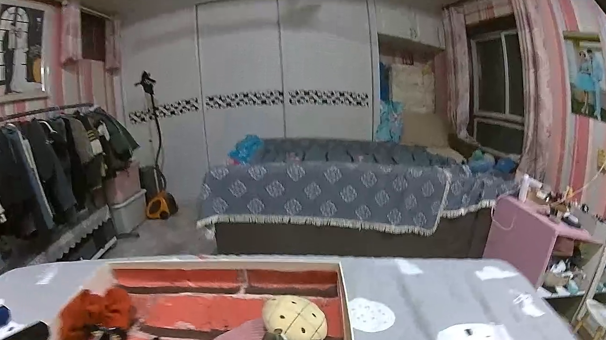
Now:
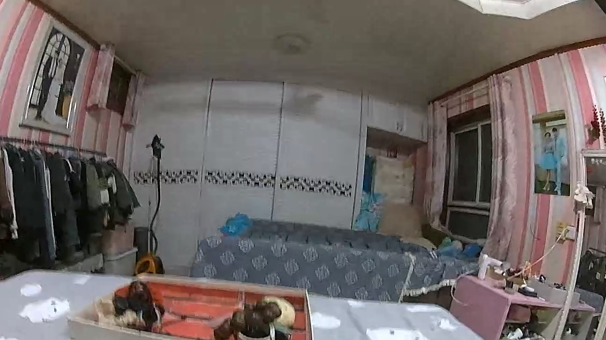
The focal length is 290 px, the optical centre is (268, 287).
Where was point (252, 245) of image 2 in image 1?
[264, 171]
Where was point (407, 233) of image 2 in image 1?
[433, 143]
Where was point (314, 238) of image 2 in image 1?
[334, 154]
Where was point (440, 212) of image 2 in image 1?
[467, 123]
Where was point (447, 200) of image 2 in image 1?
[474, 110]
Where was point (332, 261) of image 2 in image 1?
[359, 181]
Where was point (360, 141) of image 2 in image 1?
[372, 49]
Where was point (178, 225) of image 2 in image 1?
[185, 157]
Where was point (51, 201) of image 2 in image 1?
[37, 170]
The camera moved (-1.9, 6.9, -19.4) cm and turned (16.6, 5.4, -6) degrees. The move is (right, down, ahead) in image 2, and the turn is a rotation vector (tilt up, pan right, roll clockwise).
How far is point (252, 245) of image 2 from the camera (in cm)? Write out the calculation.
Same point in image 1: (264, 171)
Lens distortion: too large to triangulate
Estimated depth ≈ 159.3 cm
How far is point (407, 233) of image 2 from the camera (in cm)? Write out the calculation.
Same point in image 1: (433, 143)
Lens distortion: too large to triangulate
Estimated depth ≈ 342.7 cm
